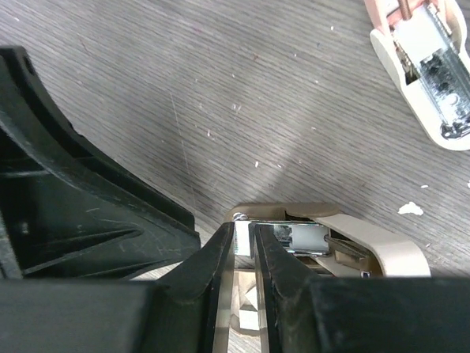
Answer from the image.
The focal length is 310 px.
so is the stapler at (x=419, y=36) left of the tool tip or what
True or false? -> False.
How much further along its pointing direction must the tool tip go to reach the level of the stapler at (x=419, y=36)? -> Approximately 0.045 m.
